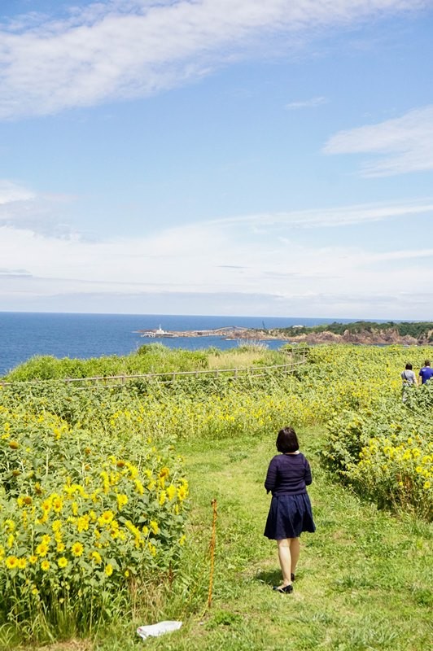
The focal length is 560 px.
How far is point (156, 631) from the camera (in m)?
4.646
